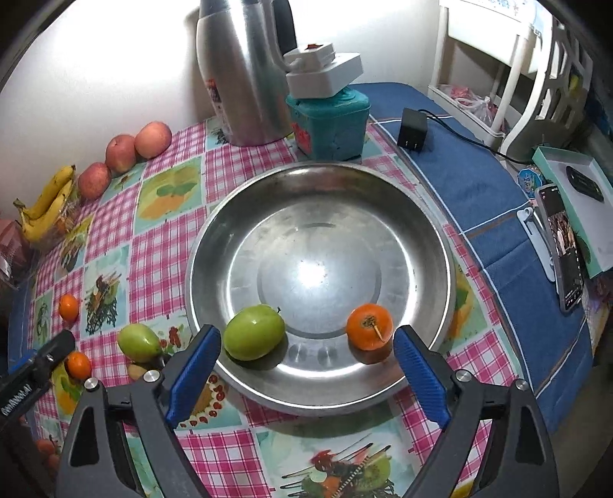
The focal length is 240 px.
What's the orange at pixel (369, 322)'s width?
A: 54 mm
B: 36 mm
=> B
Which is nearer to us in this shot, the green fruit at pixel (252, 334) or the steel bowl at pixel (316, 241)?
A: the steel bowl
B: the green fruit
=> B
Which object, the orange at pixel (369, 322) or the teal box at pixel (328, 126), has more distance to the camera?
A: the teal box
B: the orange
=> A
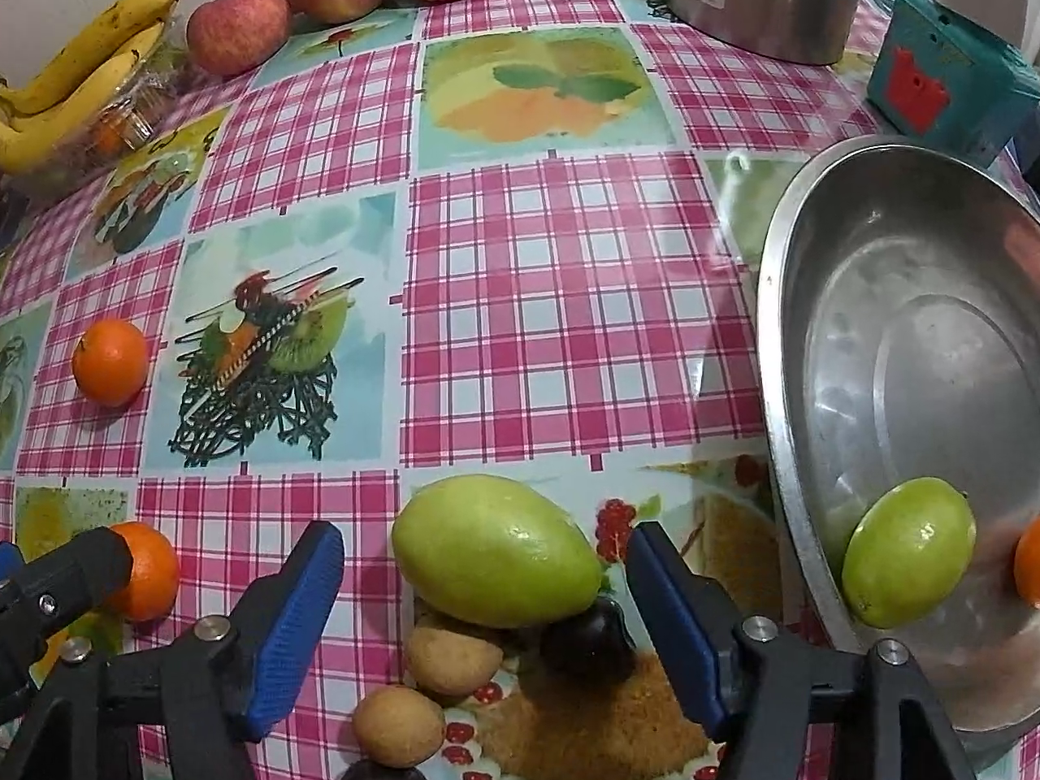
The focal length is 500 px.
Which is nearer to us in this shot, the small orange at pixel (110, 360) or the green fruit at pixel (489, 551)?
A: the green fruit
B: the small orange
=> A
